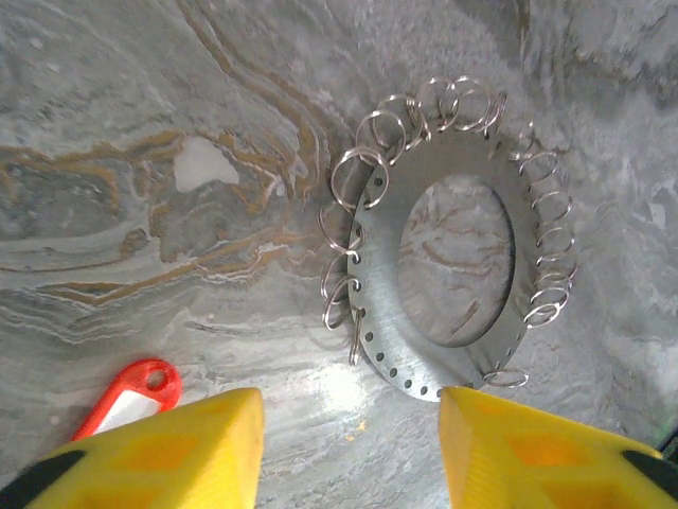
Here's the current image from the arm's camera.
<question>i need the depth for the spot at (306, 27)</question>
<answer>158 millimetres</answer>
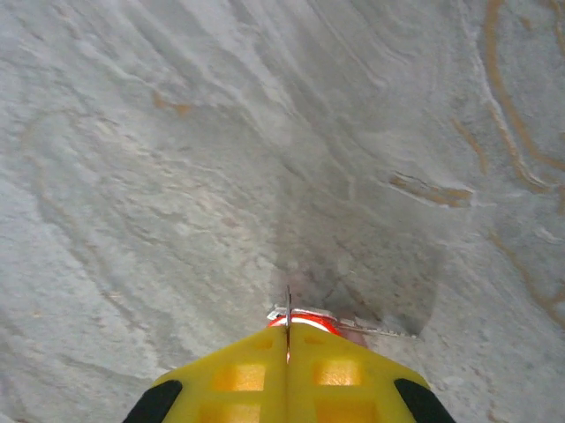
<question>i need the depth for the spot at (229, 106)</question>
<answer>101 millimetres</answer>
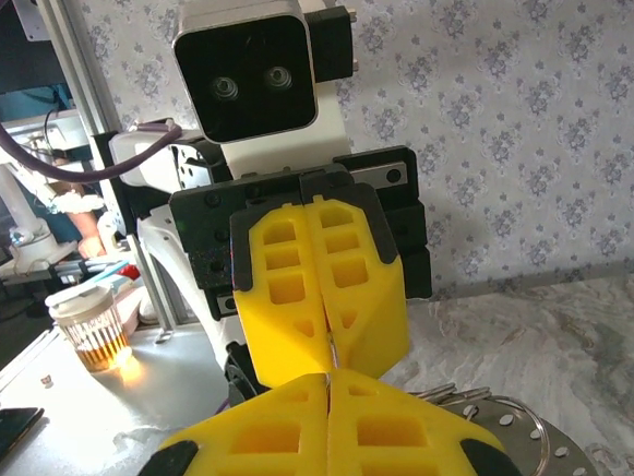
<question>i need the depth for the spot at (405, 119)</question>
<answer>651 millimetres</answer>
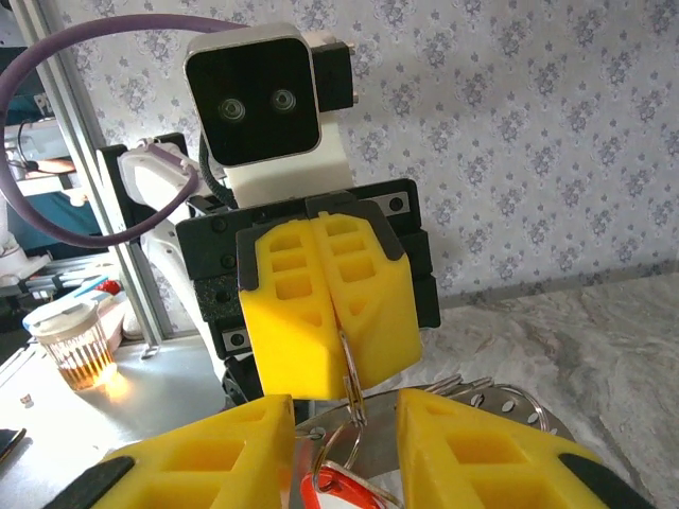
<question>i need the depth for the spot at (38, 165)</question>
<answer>782 millimetres</answer>
